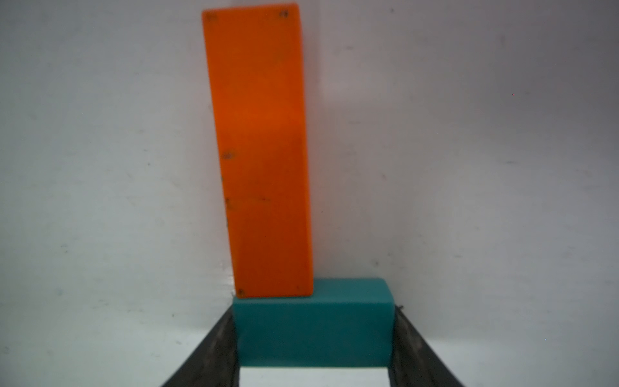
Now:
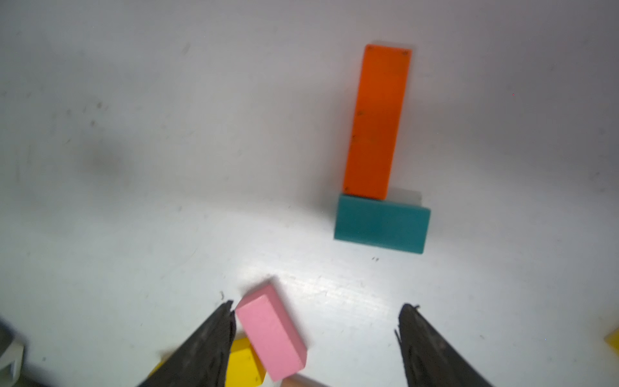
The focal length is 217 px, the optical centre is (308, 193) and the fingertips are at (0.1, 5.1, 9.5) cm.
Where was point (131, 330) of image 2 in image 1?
out of view
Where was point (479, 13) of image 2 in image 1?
out of view
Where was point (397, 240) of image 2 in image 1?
[342, 356]
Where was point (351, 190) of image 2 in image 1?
[249, 293]
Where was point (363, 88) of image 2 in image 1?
[220, 107]
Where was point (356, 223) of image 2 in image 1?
[272, 345]
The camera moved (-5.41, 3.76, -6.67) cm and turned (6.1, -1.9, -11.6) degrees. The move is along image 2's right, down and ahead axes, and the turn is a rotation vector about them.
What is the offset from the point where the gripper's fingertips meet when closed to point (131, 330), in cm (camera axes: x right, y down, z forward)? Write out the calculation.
In image 1: out of view, so can't triangulate
Depth by eye ≈ 17.6 cm
Right of the camera ≈ -14.4 cm
Down from the camera ≈ 10.4 cm
Offset = (right, down, depth) - fingertips = (-14.4, 10.4, 17.6) - (0.1, 5.1, 9.5) = (-14.5, 5.3, 8.1) cm
Would closing now pinch that exact spot? no
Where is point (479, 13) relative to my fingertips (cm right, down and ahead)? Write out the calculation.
In image 1: out of view, so can't triangulate
Depth by eye ≈ 13.7 cm
Right of the camera ≈ 10.9 cm
Down from the camera ≈ -10.6 cm
Offset = (right, down, depth) - fingertips = (10.9, -10.6, 13.7) - (0.1, 5.1, 9.5) = (10.8, -15.7, 4.2) cm
Would closing now pinch that exact spot? no
